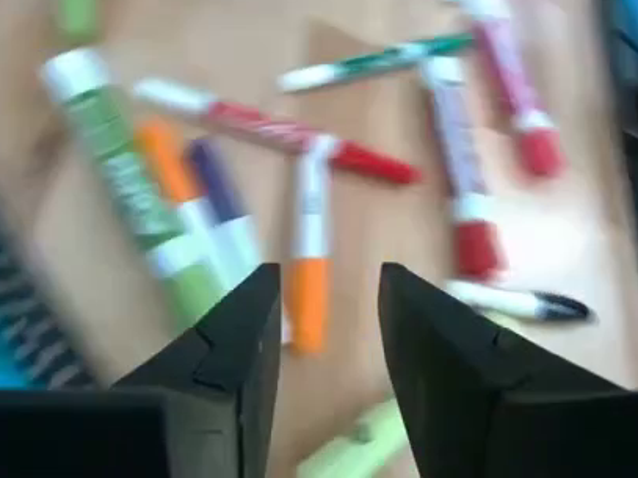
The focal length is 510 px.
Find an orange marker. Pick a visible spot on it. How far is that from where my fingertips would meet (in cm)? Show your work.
Where the fingertips would meet: pixel (334, 289), depth: about 11.0 cm
Orange marker: pixel (309, 276), depth: about 20.2 cm
Ahead = object depth - fingertip depth = 20.2 - 11.0 = 9.2 cm
Right of the fingertips: about -0.1 cm
Down from the fingertips: about 1.1 cm
Total distance = sqrt(ahead^2 + right^2 + down^2) = sqrt(9.2^2 + (-0.1)^2 + 1.1^2) = 9.3 cm
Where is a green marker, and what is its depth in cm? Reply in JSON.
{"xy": [358, 68], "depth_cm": 25.9}
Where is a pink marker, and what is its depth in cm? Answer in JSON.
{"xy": [488, 8], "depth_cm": 31.0}
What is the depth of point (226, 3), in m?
0.249
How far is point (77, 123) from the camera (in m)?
0.187
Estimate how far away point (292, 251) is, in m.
0.214
